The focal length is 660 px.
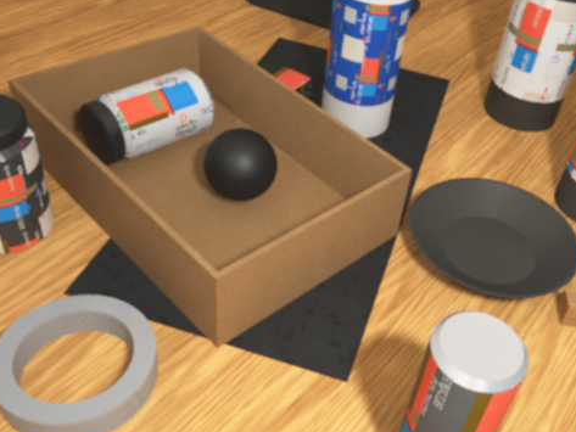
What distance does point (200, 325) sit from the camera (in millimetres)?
498

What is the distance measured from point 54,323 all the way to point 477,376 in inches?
11.95

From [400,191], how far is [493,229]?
116mm

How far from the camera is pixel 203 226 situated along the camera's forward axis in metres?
0.583

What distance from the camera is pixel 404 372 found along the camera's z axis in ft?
1.586

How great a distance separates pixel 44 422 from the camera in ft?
1.365

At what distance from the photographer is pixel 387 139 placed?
2.320ft

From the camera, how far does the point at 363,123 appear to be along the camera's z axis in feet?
2.272

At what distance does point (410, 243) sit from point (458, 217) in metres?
0.061

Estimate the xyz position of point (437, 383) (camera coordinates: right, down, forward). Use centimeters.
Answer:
(7.8, 8.8, 33.8)

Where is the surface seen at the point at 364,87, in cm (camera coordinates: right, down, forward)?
(7.8, -13.0, 66.3)

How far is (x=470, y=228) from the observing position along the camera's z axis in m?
0.603

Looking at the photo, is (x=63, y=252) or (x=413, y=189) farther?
(x=413, y=189)

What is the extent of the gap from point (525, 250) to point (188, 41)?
40.1 cm

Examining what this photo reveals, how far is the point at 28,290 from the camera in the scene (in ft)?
1.722
